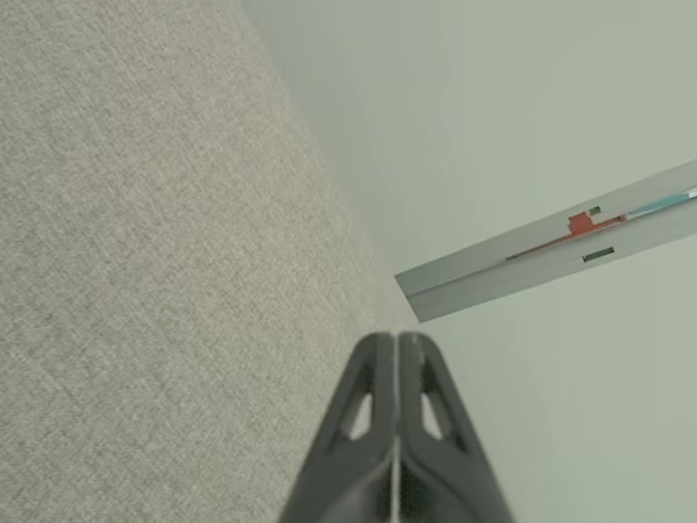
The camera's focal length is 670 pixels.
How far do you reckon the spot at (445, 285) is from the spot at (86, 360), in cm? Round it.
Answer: Straight line: 64 cm.
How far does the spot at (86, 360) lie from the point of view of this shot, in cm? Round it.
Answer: Somewhere near 19 cm.
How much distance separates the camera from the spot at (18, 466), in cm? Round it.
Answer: Roughly 17 cm from the viewpoint.
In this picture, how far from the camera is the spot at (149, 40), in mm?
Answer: It's about 287 mm away.
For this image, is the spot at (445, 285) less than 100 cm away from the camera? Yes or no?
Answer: yes
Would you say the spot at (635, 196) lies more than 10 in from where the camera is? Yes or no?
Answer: yes
